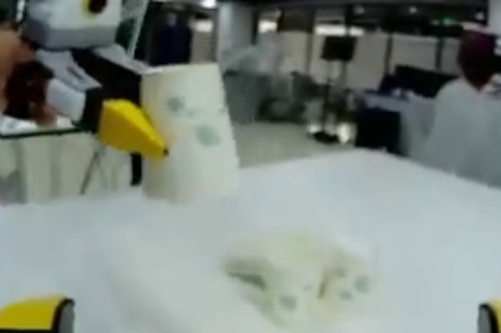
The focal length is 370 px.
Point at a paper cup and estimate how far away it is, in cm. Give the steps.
Position in the image: (180, 95)
Edges: (188, 65), (191, 201)
Apparent span = √((191 - 188)² + (201 - 65)²) = 136 px
Real span ≈ 8.4 cm
Depth = focal length × real span / apparent span = 370 × 8.4 / 136 = 22.9 cm
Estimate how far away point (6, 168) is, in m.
1.676
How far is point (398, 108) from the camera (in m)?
4.294
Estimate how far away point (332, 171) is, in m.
1.006
